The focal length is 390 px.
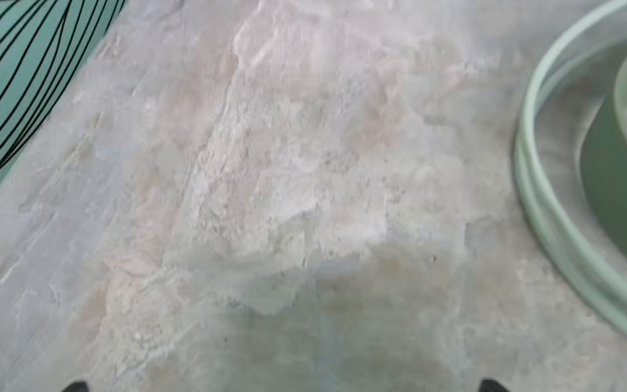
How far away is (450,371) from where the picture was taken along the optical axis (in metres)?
0.16

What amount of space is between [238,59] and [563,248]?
0.21 m

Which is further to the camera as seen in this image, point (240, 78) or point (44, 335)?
point (240, 78)

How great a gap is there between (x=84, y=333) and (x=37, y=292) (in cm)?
3.9

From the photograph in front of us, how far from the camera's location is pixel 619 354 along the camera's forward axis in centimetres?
15.7

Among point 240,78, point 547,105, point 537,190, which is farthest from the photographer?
point 240,78

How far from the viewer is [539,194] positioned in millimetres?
180

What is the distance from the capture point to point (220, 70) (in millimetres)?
258

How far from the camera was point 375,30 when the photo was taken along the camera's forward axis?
0.26 metres

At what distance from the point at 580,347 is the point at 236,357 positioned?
0.13 metres

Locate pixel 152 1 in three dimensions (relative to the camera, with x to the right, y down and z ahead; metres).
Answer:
(-0.136, -0.152, 0.311)

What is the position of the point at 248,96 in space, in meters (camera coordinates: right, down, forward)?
(-0.042, -0.059, 0.244)

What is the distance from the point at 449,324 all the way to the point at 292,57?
175 mm

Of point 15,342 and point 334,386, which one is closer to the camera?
point 334,386

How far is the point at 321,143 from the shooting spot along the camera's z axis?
21.8 cm

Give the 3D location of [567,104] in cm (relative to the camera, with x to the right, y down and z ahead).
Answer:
(13.1, -4.5, 21.4)

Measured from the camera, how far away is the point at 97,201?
0.709 feet

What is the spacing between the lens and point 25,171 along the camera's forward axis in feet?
0.77

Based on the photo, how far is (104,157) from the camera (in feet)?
0.76

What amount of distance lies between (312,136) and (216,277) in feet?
0.29

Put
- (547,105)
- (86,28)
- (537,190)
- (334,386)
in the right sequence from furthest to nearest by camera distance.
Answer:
(86,28) > (547,105) > (537,190) > (334,386)

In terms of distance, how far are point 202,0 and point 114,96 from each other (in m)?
0.10

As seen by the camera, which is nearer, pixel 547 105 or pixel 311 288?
pixel 311 288
